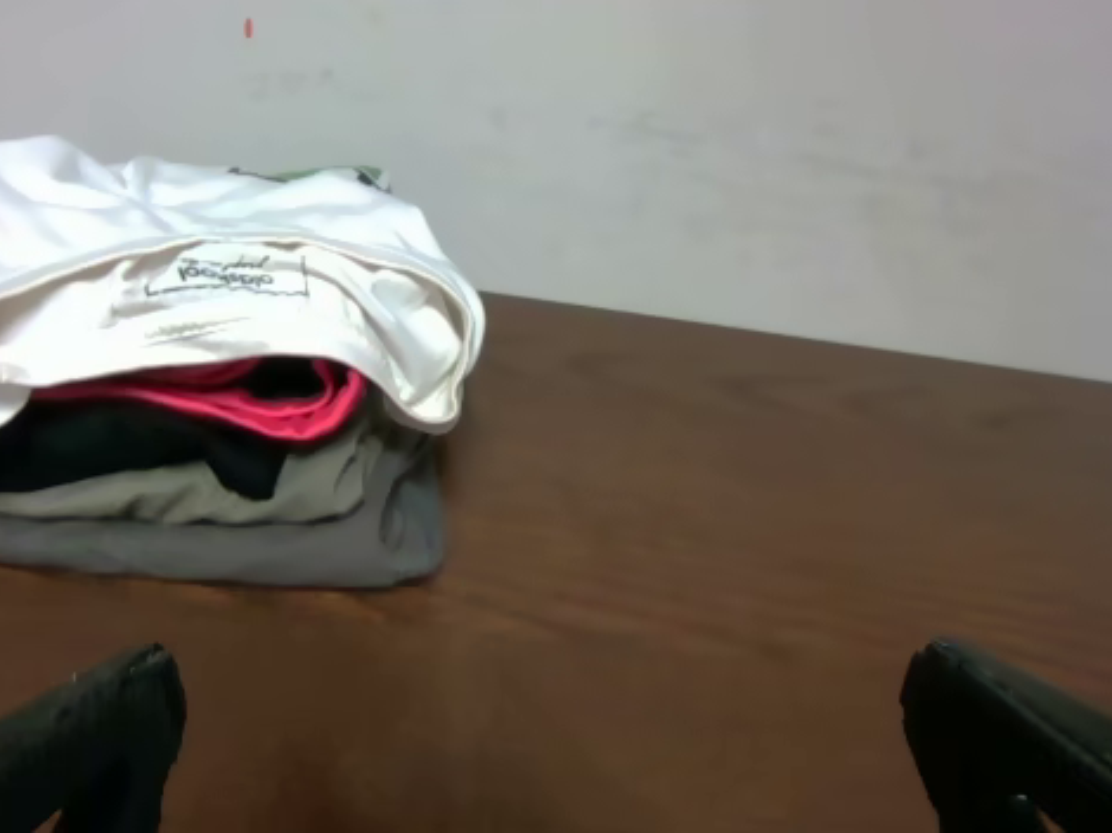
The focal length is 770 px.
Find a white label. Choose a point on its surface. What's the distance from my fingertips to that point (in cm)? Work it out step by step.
Where the fingertips would meet: pixel (540, 680), depth: about 9.5 cm
White label: pixel (261, 268), depth: about 29.0 cm
Ahead = object depth - fingertip depth = 29.0 - 9.5 = 19.5 cm
Right of the fingertips: about -10.7 cm
Down from the fingertips: about -8.6 cm
Distance = sqrt(ahead^2 + right^2 + down^2) = sqrt(19.5^2 + (-10.7)^2 + (-8.6)^2) = 23.8 cm
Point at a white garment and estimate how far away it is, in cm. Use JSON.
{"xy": [81, 268], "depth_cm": 26.9}
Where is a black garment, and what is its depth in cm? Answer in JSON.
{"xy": [72, 441], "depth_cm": 28.7}
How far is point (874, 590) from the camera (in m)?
0.38
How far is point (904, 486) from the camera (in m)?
0.47
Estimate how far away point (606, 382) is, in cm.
52.2
